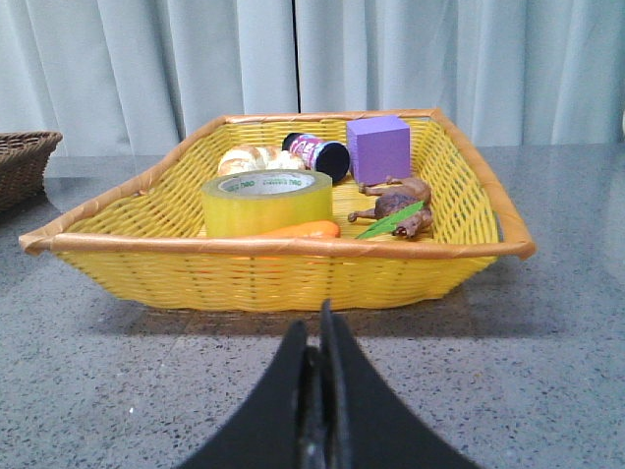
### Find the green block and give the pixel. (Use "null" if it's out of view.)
null

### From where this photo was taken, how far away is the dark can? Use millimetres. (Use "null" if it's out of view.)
The depth is 523 millimeters.

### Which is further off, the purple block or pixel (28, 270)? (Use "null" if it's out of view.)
The purple block is farther.

